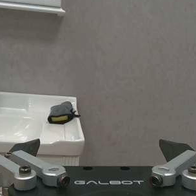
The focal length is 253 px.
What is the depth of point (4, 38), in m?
1.036
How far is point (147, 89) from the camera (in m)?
1.136
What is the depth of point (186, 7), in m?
1.085
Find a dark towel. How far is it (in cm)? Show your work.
Location: (60, 113)
Endpoints: (47, 119), (73, 109)
Size in pixels = √((73 − 47)² + (119 − 109)²) = 28 px
Real size ≈ 10.5 cm
Depth = focal length × real size / size in pixels = 253 × 10.5 / 28 = 94.9 cm
